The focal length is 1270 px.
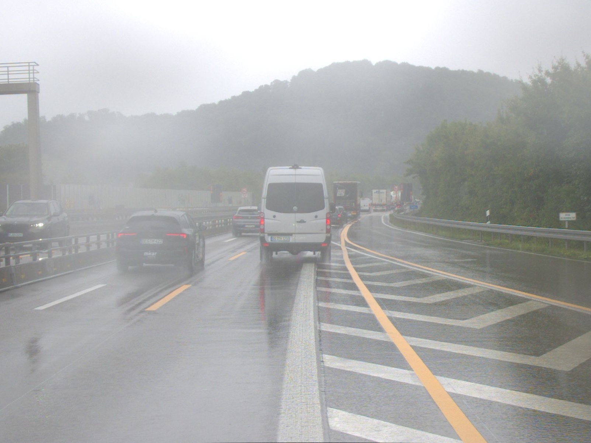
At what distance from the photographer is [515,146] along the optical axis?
228ft

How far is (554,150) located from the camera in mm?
55901

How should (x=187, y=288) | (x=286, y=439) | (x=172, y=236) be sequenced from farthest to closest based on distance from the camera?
(x=172, y=236), (x=187, y=288), (x=286, y=439)

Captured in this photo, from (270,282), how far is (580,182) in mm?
23859

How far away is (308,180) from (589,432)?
25439 millimetres

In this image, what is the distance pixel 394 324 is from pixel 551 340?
1008 inches

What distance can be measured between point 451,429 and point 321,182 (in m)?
25.1

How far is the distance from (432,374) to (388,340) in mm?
3139

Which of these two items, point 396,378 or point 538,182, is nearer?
point 396,378

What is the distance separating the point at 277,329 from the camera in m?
33.8

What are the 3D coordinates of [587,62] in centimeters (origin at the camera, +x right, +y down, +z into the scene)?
(1065, -578, 4614)

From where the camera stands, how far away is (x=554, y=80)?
180 ft

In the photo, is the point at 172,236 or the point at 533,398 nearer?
the point at 533,398

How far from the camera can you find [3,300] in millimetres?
19865

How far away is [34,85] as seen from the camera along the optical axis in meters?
63.6

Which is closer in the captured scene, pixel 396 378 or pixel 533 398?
pixel 533 398

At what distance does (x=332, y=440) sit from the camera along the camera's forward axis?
27.2 feet

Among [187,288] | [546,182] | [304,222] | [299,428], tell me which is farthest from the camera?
[546,182]

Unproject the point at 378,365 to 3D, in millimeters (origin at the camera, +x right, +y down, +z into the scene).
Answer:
(791, 1372, 12108)

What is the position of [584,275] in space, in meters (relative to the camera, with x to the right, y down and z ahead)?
(9.41, 1.74, 41.10)

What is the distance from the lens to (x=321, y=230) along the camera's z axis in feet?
111

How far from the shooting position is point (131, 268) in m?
28.4

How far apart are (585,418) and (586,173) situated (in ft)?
134
